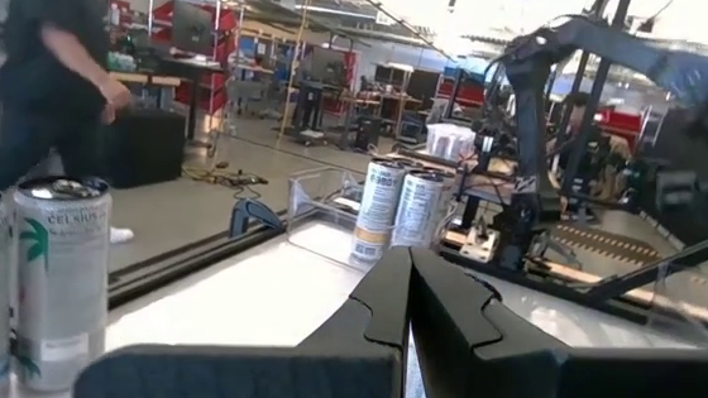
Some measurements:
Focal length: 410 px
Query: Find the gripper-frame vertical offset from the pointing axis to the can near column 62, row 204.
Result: Down by 1.7in.
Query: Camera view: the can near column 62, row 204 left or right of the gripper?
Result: left
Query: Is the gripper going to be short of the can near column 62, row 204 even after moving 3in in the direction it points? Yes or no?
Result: Yes.
